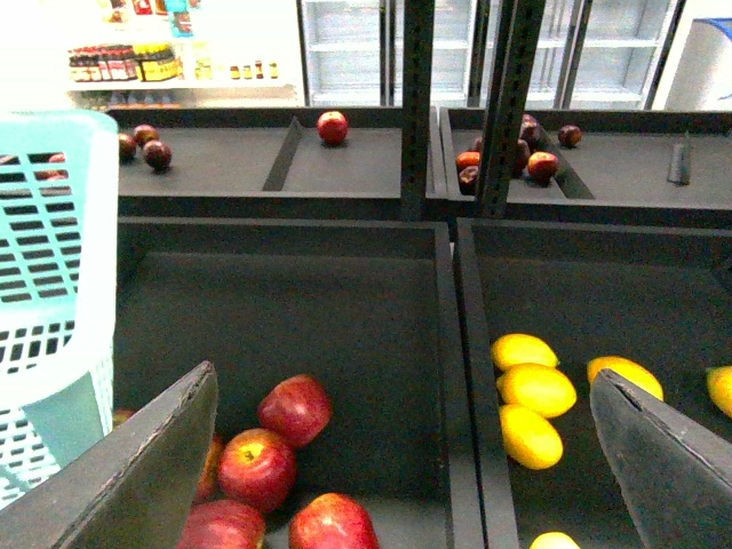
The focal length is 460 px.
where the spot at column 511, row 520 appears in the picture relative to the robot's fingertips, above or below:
Below
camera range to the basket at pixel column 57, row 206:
41.8 cm
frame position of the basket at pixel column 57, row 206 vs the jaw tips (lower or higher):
Higher
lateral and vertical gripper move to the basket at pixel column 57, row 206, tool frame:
Left: 29.5 cm; down: 8.1 cm
